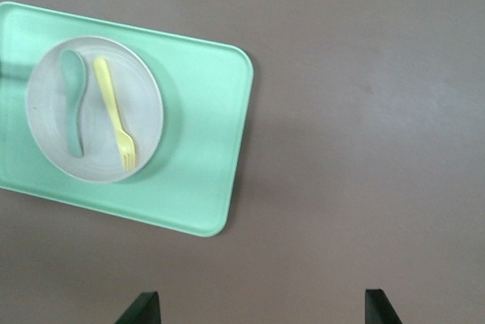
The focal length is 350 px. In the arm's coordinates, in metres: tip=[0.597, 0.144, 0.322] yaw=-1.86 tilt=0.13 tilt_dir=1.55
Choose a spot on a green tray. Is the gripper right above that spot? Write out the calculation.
Green tray: pixel (180, 192)
Where the gripper would land: (304, 178)
Gap right in the picture ≈ -0.176 m
Gap up in the picture ≈ -0.021 m
Picture right, in the arm's axes = (cos(yaw), sin(yaw)) = (cos(-1.86), sin(-1.86)) = (-0.285, -0.958)
Picture up, in the arm's axes = (-sin(yaw), cos(yaw)) = (0.958, -0.285)
Move = gap right × picture right + gap up × picture up = -0.176 × (-0.285, -0.958) + (-0.021) × (0.958, -0.285) = (0.030, 0.175) m
Goal = tip + move = (0.597, 0.144) + (0.030, 0.175) = (0.627, 0.319) m
Length of the move = √(0.030² + 0.175²) = 0.178 m
Lined up (within 0.02 m)? 0.178 ≥ 0.02, so no
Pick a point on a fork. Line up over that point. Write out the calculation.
Fork: pixel (126, 147)
Where the gripper would land: (304, 178)
Gap right in the picture ≈ -0.250 m
Gap up in the picture ≈ 0.044 m
Picture right, in the arm's axes = (cos(yaw), sin(yaw)) = (cos(-1.86), sin(-1.86)) = (-0.285, -0.958)
Picture up, in the arm's axes = (-sin(yaw), cos(yaw)) = (0.958, -0.285)
Move = gap right × picture right + gap up × picture up = -0.250 × (-0.285, -0.958) + 0.044 × (0.958, -0.285) = (0.113, 0.227) m
Goal = tip + move = (0.597, 0.144) + (0.113, 0.227) = (0.710, 0.371) m
Length of the move = √(0.113² + 0.227²) = 0.254 m
Lined up to begin with (within 0.02 m)? 0.254 ≥ 0.02, so no
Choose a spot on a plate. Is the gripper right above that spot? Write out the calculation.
Plate: pixel (138, 97)
Where the gripper would land: (304, 178)
Gap right in the picture ≈ -0.229 m
Gap up in the picture ≈ 0.112 m
Picture right, in the arm's axes = (cos(yaw), sin(yaw)) = (cos(-1.86), sin(-1.86)) = (-0.285, -0.958)
Picture up, in the arm's axes = (-sin(yaw), cos(yaw)) = (0.958, -0.285)
Move = gap right × picture right + gap up × picture up = -0.229 × (-0.285, -0.958) + 0.112 × (0.958, -0.285) = (0.173, 0.187) m
Goal = tip + move = (0.597, 0.144) + (0.173, 0.187) = (0.770, 0.331) m
Length of the move = √(0.173² + 0.187²) = 0.255 m
Lined up (within 0.02 m)? 0.255 ≥ 0.02, so no
